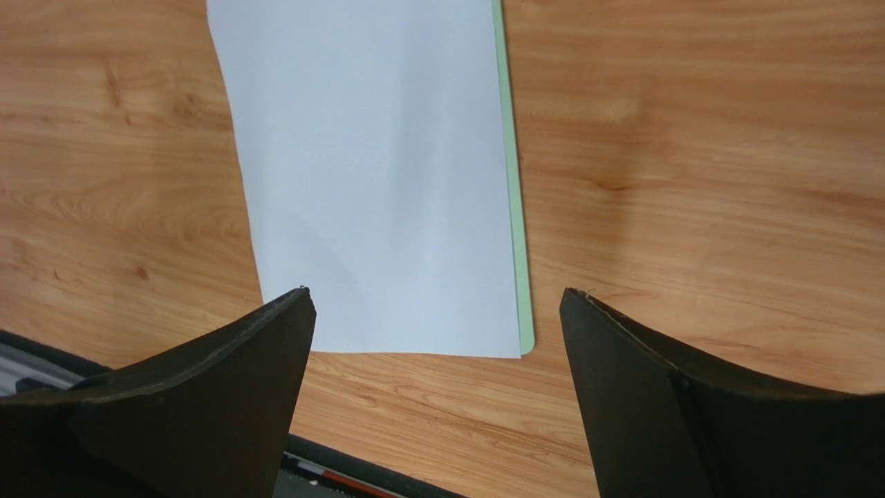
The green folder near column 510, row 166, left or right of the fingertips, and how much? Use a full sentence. I need to move sideways to line up with the green folder near column 510, row 166, and the move is 0.048 m right.
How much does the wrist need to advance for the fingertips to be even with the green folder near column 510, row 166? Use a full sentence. Counting only the direction the gripper points, the green folder near column 510, row 166 is ahead of the jaw tips by 0.141 m.
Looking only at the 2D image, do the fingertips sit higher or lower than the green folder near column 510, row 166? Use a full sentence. In the 2D image, the fingertips appear lower than the green folder near column 510, row 166.
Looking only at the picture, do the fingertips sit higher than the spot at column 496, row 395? Yes.
